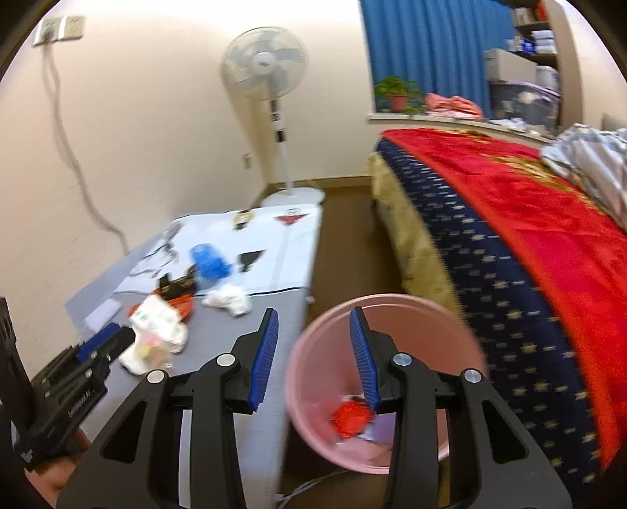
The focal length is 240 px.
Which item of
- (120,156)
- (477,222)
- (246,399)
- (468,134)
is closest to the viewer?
(246,399)

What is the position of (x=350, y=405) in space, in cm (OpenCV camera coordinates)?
(7.5, 29.9, 41.7)

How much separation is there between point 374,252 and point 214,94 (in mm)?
1067

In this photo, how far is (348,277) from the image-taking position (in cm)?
93.7

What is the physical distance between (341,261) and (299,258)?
598 mm

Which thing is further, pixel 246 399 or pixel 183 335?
pixel 183 335

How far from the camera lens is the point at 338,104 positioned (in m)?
1.283

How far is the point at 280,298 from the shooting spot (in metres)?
0.363

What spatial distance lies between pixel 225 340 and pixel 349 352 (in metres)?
0.201

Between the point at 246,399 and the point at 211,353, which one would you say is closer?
the point at 246,399

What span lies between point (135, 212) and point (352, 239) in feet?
3.013

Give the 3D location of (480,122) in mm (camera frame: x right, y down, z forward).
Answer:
(1182, -953, 1191)

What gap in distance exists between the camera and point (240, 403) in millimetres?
60

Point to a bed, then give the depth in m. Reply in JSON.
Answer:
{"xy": [510, 219], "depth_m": 0.235}

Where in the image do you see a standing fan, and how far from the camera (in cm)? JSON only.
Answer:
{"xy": [267, 74], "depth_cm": 94.2}

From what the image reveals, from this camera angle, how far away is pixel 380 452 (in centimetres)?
34.6

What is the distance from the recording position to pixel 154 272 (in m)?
0.476

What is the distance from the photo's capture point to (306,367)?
0.292 m

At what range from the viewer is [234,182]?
1158 mm
